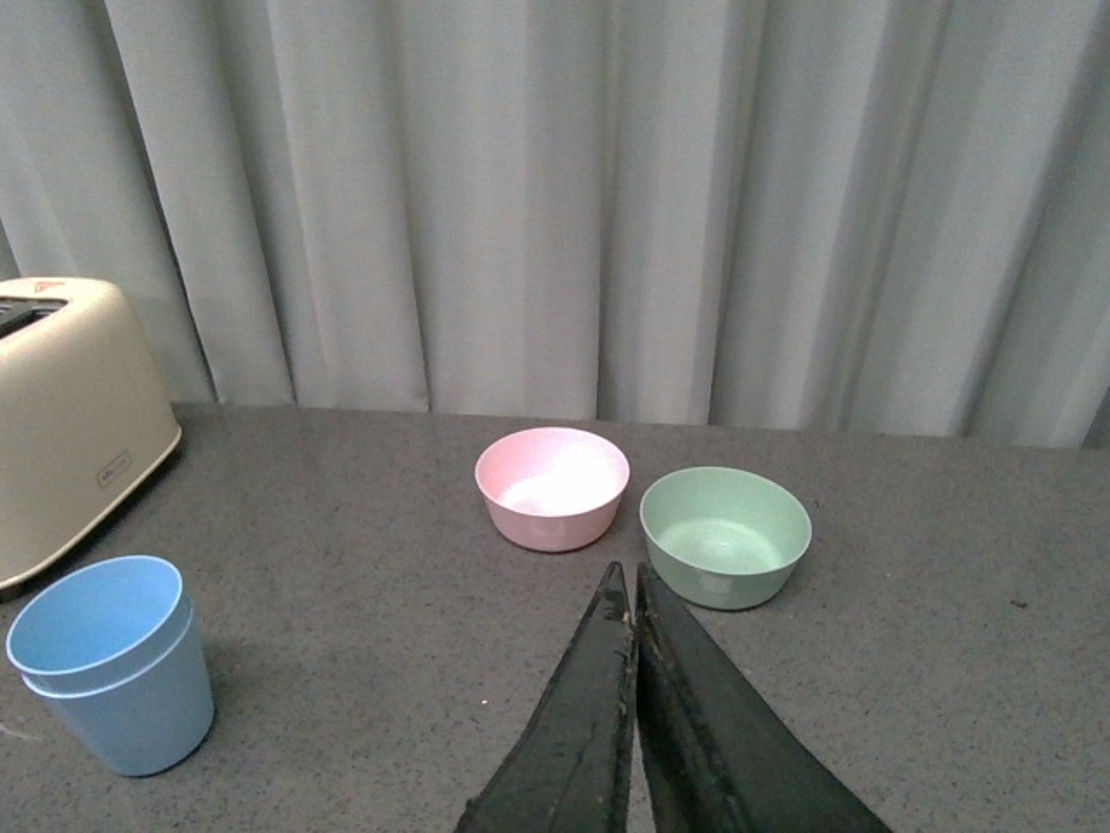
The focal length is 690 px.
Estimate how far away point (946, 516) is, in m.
0.56
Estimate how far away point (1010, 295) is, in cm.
62.2
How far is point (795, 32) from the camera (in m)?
0.54
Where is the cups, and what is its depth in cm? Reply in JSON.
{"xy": [115, 684], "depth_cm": 32.1}
